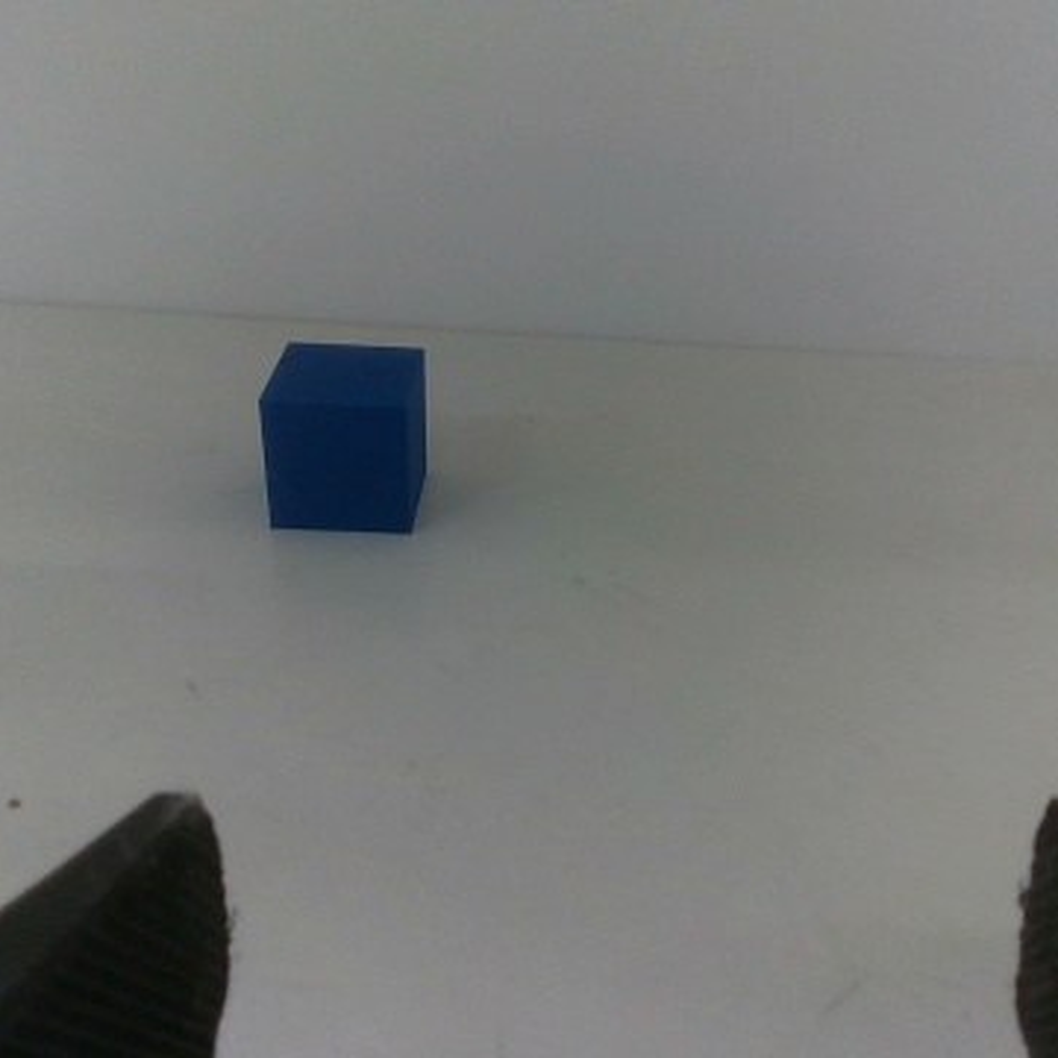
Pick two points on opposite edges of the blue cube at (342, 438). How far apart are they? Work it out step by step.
Real size ≈ 6.8 cm
Edge pixels: (342, 345), (342, 530)
Size in pixels = 530 − 345 = 185 px
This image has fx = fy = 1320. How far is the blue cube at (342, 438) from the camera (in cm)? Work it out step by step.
Distance from the camera = focal length × real size / size in pixels = 1320 × 6.8 / 185 = 48.5 cm
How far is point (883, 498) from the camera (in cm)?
51.2
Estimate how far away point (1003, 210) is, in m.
0.607
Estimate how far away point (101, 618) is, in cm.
42.0
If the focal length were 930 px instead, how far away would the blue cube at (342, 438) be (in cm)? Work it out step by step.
Distance from the camera = focal length × real size / size in pixels = 930 × 6.8 / 185 = 34.2 cm
